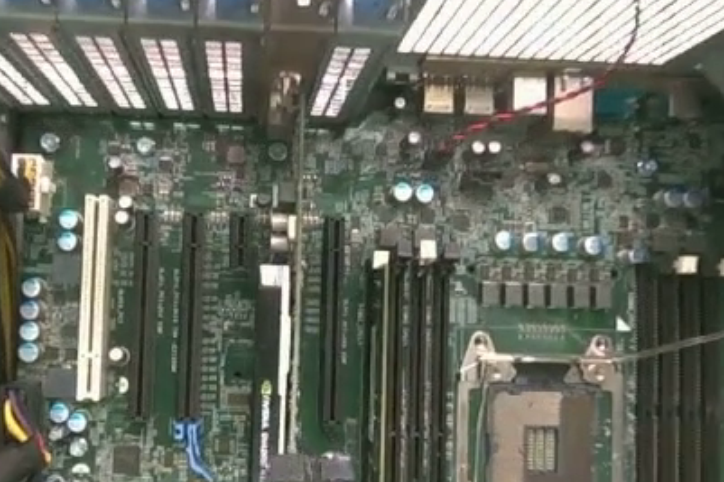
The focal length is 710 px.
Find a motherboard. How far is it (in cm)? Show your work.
Location: (389, 296)
Edge pixels: (20, 321), (705, 328)
Span in the image = √((705 - 20)² + (328 - 321)²) = 685 px
Physical span ≈ 30.5 cm
Distance = focal length · physical span / span in the image = 710 · 30.5 / 685 = 31.6 cm
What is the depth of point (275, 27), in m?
0.210
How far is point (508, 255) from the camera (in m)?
0.319
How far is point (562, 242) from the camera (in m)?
0.314
